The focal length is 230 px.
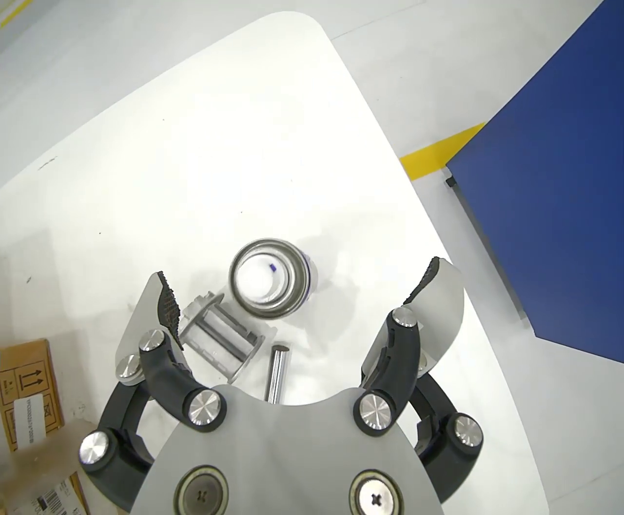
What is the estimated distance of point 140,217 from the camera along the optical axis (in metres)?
0.241

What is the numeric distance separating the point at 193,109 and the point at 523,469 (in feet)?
1.510

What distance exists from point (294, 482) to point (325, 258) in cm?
17.0

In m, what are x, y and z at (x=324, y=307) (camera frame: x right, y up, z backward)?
(0.020, -0.050, -0.206)

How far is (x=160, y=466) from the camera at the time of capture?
4.9 cm

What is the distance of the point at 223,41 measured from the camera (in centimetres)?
24.6

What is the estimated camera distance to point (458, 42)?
0.945 m

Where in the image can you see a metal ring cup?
(265, 278)

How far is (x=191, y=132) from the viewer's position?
0.789 ft

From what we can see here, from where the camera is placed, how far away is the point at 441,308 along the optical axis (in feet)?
0.268

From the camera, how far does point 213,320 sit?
6.85 inches

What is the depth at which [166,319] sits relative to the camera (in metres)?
0.094

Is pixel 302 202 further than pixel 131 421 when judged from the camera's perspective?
Yes

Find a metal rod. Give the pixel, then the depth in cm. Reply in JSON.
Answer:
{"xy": [277, 366], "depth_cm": 19.3}

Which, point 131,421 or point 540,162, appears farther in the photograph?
point 540,162

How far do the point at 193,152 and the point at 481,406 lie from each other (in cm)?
35.3

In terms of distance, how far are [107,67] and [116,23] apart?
0.304 m

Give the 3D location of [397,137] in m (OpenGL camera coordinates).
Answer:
(0.397, 0.466, -0.946)
